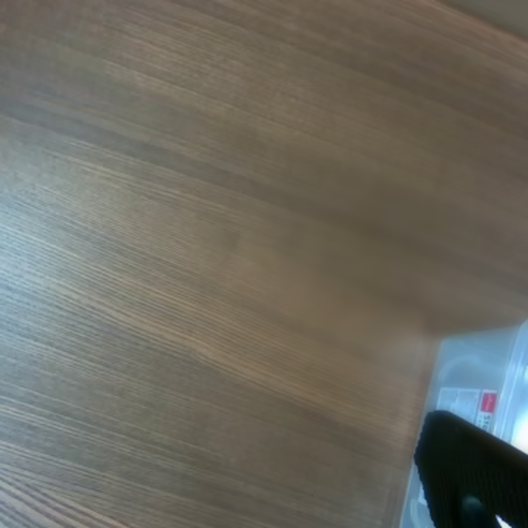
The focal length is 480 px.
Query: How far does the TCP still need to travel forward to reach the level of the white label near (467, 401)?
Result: About 17.2 cm.
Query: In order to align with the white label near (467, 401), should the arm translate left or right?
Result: Right.
